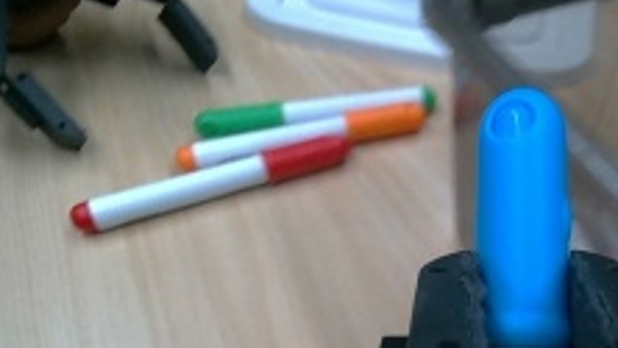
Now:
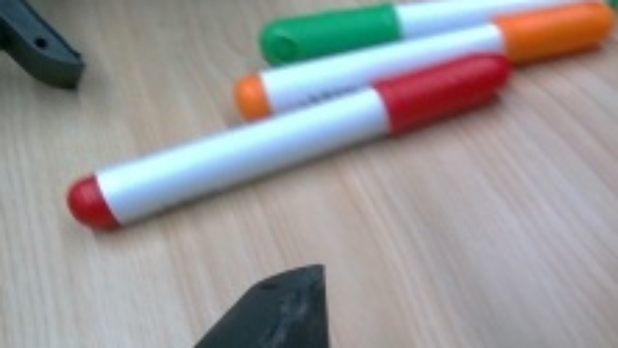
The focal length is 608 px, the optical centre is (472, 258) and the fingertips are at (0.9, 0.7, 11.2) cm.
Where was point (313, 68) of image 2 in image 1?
[225, 141]
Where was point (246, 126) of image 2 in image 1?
[180, 176]
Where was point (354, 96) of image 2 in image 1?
[249, 159]
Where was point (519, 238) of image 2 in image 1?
[339, 246]
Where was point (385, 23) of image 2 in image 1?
[273, 115]
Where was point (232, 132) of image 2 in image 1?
[171, 179]
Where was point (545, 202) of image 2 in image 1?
[360, 227]
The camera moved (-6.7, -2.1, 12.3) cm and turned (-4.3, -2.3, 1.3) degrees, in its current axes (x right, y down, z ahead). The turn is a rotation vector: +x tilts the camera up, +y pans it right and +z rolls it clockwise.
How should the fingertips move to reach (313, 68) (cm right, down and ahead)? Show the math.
Match in image 1: (225, 141)
Lens distortion: small
With the camera's turn undone = (225, 141) rotated by (4.3, 2.3, -1.3) degrees = (246, 101)
Parallax in x = 246 − 313 = -67 px
Pixels from centre = 246 − 472 = -226 px
Depth = (focal length × move right − pixels from centre × move ahead) / parallax = (608 × (-6.7) − (-226) × 12.3) / (-67) = (-4073.6 − (-2779.8)) / (-67) = -1293.8 / (-67) = 19.3 cm
Right of the camera = (x − centre x) × depth / focal length = (313 − 472) × 19.3 / 608 = -5.0 cm
Down from the camera = (y − centre y) × depth / focal length = (68 − 258) × 19.3 / 608 = -6.0 cm
From the fingertips = (right, down, depth) − fingertips = (-5.0, -6.0, 19.3) − (0.9, 0.7, 11.2) = (-5.9, -6.7, 8.1) cm
If I closed now, would that point be between the fingertips? no
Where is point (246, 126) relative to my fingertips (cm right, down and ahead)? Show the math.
Match in image 1: (180, 176)
Lens distortion: small
With the camera's turn undone = (180, 176) rotated by (4.3, 2.3, -1.3) degrees = (204, 137)
Parallax in x = 204 − 246 = -42 px
Pixels from centre = 204 − 472 = -268 px
Depth = (focal length × move right − pixels from centre × move ahead) / parallax = (608 × (-6.7) − (-268) × 12.3) / (-42) = (-4073.6 − (-3296.4)) / (-42) = -777.2 / (-42) = 18.5 cm
Right of the camera = (x − centre x) × depth / focal length = (246 − 472) × 18.5 / 608 = -6.9 cm
Down from the camera = (y − centre y) × depth / focal length = (126 − 258) × 18.5 / 608 = -4.0 cm
From the fingertips = (right, down, depth) − fingertips = (-6.9, -4.0, 18.5) − (0.9, 0.7, 11.2) = (-7.8, -4.7, 7.3) cm
If I closed now, would that point be between the fingertips? no
